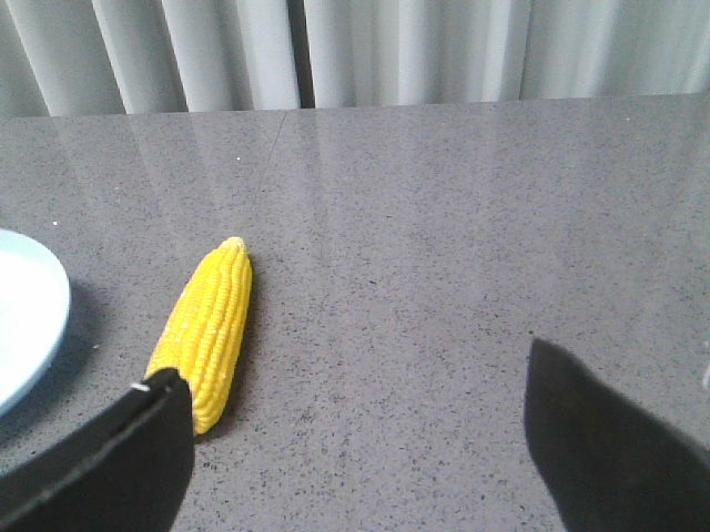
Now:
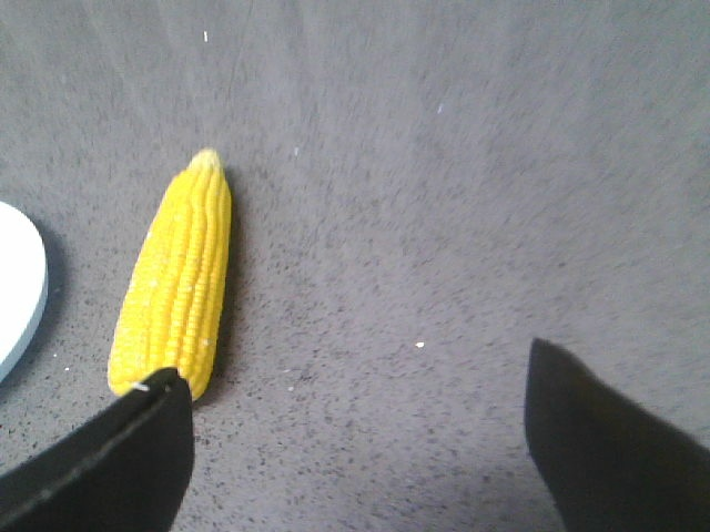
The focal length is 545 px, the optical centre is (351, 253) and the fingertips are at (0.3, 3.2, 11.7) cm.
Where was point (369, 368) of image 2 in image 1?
[363, 410]
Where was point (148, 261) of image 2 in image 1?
[181, 310]
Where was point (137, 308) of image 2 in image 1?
[169, 344]
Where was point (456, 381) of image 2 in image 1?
[438, 422]
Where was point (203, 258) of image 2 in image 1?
[227, 311]
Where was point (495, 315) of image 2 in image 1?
[473, 370]
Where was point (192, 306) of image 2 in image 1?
[215, 345]
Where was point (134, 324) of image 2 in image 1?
[167, 354]
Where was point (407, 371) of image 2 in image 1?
[395, 413]
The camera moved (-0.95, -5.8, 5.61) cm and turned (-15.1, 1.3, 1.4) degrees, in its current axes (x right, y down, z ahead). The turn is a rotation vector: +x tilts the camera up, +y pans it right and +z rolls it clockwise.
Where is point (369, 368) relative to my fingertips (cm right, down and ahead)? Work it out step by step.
Same point in image 1: (363, 410)
Lens distortion: small
With the camera's turn undone = (363, 410) rotated by (15.1, -1.3, -1.4) degrees = (352, 262)
Parallax in y = 262 - 368 = -106 px
Pixels from centre = 262 - 253 = 9 px
Depth = (focal length · move down - pixels from centre · move ahead) / parallax = (545 · (-5.8) - 9 · 5.61) / (-106) = (-3161 - 50.49) / (-106) = -3211.49 / (-106) = 30.3 cm
Right of the camera = (x - centre x) · depth / focal length = (369 - 351) · 30.3 / 545 = 1.0 cm
Down from the camera = (y - centre y) · depth / focal length = (368 - 253) · 30.3 / 545 = 6.4 cm
Offset = (right, down, depth) - fingertips = (1.0, 6.4, 30.3) - (0.3, 3.2, 11.7) = (0.7, 3.2, 18.6) cm
Between the fingers? no
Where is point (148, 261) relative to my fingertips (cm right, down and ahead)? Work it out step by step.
Same point in image 1: (181, 310)
Lens distortion: small
With the camera's turn undone = (181, 310) rotated by (15.1, -1.3, -1.4) degrees = (166, 170)
Parallax in y = 170 - 261 = -91 px
Pixels from centre = 170 - 253 = -83 px
Depth = (focal length · move down - pixels from centre · move ahead) / parallax = (545 · (-5.8) - (-83) · 5.61) / (-91) = (-3161 - (-465.63)) / (-91) = -2695.37 / (-91) = 29.6 cm
Right of the camera = (x - centre x) · depth / focal length = (148 - 351) · 29.6 / 545 = -11.0 cm
Down from the camera = (y - centre y) · depth / focal length = (261 - 253) · 29.6 / 545 = 0.4 cm
Offset = (right, down, depth) - fingertips = (-11.0, 0.4, 29.6) - (0.3, 3.2, 11.7) = (-11.3, -2.8, 17.9) cm
Between the fingers? no
